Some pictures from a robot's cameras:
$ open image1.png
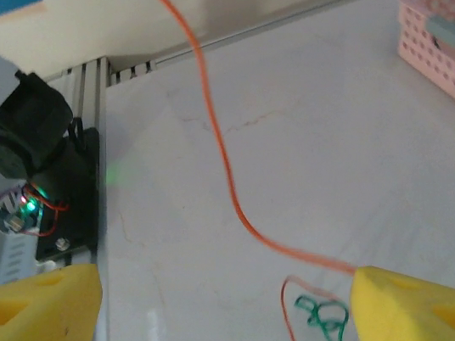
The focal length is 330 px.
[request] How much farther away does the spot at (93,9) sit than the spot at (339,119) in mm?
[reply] Measured from the camera, the spot at (93,9) sits behind the spot at (339,119) by 163 millimeters.
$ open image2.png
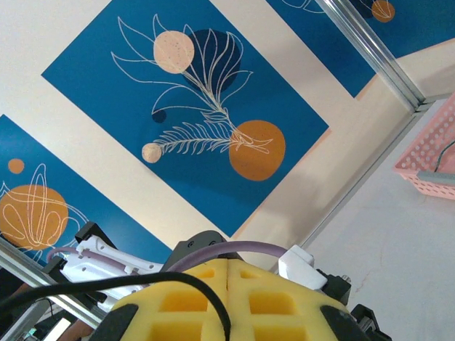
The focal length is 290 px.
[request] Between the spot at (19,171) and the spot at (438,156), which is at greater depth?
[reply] Looking at the spot at (19,171) and the spot at (438,156), the one further back is the spot at (19,171).
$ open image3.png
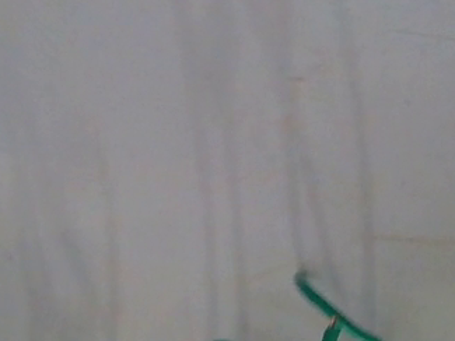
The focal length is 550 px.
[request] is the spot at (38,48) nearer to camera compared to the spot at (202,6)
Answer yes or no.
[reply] no
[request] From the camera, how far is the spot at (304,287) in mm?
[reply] The depth of the spot at (304,287) is 142 millimeters.
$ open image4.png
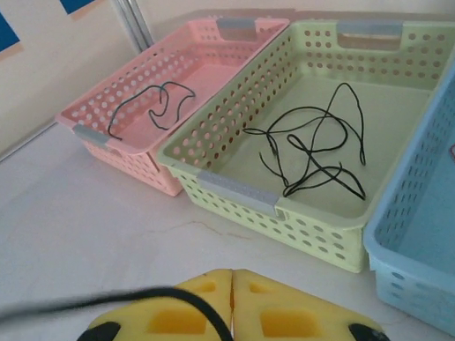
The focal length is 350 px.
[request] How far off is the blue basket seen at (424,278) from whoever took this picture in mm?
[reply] Judging by eye, the blue basket seen at (424,278) is 190 millimeters from the camera.
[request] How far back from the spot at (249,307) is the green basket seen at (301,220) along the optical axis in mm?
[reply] Seen from the camera, the green basket seen at (301,220) lies further off than the spot at (249,307) by about 193 millimeters.
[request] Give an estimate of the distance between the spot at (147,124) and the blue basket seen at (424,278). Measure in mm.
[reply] distance from the spot at (147,124) to the blue basket seen at (424,278) is roughly 436 millimeters
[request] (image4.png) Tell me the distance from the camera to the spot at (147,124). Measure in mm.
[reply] The spot at (147,124) lies at roughly 536 millimeters from the camera.
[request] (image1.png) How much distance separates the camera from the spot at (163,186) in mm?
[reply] Looking through the camera, the spot at (163,186) is about 394 millimeters away.
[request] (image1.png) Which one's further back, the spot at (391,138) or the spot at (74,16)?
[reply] Comparing how far the spot at (391,138) and the spot at (74,16) are from the camera, the farther is the spot at (74,16).
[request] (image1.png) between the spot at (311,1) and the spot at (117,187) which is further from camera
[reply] Of the pair the spot at (311,1) and the spot at (117,187), the one farther out is the spot at (311,1).
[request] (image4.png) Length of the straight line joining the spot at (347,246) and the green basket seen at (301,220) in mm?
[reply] The 3D distance between the spot at (347,246) and the green basket seen at (301,220) comes to 39 millimeters.
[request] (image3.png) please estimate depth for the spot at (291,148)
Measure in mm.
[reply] In camera coordinates, the spot at (291,148) has a depth of 143 millimeters.
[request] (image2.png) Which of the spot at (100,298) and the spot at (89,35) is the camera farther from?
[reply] Seen from the camera, of the spot at (100,298) and the spot at (89,35) the further one is the spot at (89,35).
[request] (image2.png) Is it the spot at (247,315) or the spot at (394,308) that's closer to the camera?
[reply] Between the spot at (394,308) and the spot at (247,315), the nearer to the camera turns out to be the spot at (247,315).
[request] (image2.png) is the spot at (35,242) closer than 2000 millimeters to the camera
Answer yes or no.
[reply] yes
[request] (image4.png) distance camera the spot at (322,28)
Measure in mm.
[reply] Judging by eye, the spot at (322,28) is 449 millimeters from the camera.
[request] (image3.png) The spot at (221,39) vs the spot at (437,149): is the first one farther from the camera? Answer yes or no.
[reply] yes
